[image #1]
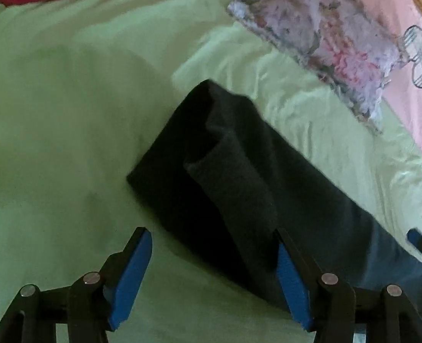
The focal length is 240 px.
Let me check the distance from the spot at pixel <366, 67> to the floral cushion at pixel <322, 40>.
133 millimeters
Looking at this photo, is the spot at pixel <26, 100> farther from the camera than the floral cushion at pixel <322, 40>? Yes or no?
no
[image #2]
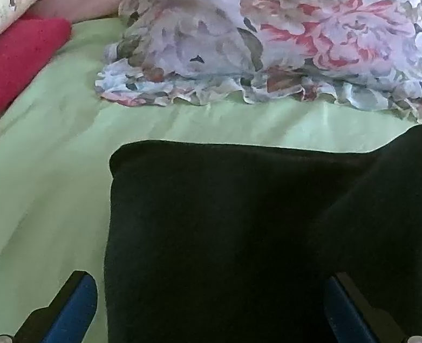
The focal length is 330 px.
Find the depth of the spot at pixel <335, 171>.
182 millimeters
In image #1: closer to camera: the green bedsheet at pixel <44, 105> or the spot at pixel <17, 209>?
the spot at pixel <17, 209>
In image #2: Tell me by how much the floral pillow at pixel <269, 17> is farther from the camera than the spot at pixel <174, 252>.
189 millimeters
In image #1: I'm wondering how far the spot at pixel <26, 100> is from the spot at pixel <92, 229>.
105 millimeters
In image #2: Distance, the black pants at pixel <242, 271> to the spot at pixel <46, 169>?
204 millimeters
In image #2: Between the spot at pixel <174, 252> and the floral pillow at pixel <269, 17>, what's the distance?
291 millimeters
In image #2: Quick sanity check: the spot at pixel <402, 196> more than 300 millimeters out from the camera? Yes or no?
no
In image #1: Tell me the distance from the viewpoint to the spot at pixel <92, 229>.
118 millimeters
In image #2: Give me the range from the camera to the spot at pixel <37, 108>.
348 millimeters
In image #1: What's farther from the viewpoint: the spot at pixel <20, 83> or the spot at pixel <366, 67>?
the spot at pixel <366, 67>
